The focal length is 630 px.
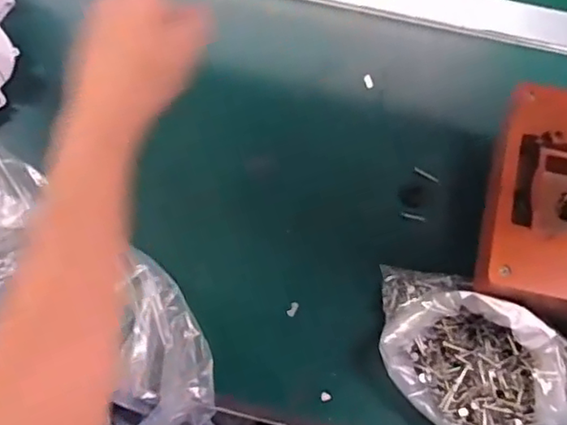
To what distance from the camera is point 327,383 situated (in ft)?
1.434

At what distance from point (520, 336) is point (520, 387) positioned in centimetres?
3.6

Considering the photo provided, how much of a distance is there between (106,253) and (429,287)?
21.2 centimetres

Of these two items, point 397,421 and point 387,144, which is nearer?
point 397,421

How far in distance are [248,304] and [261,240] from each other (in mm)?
48

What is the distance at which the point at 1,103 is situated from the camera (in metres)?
0.517

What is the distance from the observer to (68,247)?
36.4 cm

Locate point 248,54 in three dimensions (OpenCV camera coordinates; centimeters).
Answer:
(-2.8, -13.1, 53.8)

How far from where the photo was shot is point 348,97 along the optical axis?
51.8 cm

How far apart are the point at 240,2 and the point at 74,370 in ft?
1.139

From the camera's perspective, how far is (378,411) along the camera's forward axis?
429mm

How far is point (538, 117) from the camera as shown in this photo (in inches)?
16.81

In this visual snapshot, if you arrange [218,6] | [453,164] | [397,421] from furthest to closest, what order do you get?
[218,6]
[453,164]
[397,421]

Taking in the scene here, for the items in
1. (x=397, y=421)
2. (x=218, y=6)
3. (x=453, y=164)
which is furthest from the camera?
(x=218, y=6)

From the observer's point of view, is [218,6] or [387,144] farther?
[218,6]

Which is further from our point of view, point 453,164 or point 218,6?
point 218,6

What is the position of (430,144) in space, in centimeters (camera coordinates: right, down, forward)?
(11.6, -5.3, 49.7)

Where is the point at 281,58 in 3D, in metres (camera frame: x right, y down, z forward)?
(-0.001, -0.127, 0.537)

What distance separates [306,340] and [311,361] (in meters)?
0.015

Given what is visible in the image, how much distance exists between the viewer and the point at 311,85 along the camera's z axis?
523 mm

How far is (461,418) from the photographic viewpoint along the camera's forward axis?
1.320ft

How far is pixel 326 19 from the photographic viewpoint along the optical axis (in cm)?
56.2

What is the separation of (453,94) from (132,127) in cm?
27.1
